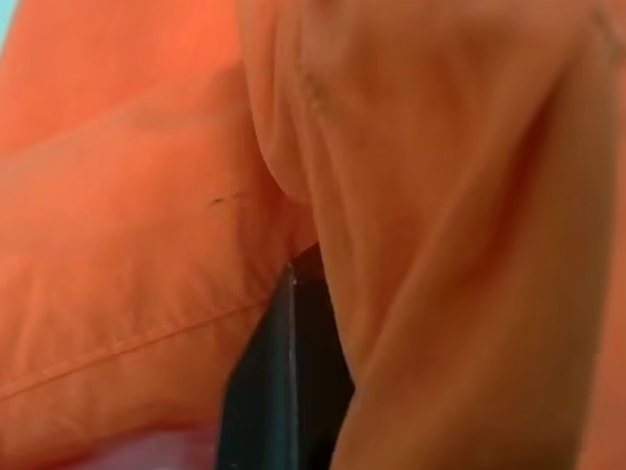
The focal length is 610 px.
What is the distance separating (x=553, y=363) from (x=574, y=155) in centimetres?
3.0

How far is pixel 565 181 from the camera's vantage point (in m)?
0.085

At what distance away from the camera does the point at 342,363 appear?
7.3 centimetres

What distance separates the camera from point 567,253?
0.083 meters

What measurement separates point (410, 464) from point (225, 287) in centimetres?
4.1

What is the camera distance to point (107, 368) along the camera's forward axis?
9.3 cm

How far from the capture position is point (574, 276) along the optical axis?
8.2 centimetres

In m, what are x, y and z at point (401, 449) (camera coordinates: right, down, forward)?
(0.010, 0.024, 0.069)

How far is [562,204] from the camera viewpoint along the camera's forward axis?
0.276 feet

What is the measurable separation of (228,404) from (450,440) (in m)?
0.026

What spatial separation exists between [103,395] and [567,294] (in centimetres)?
6.9

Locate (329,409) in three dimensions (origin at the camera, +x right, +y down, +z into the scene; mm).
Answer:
(2, 20, 70)

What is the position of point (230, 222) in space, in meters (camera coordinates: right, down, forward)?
(-0.013, -0.002, 0.098)

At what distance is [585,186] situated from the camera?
0.086 meters

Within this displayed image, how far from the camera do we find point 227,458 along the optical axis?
0.222ft

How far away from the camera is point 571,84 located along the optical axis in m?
0.089
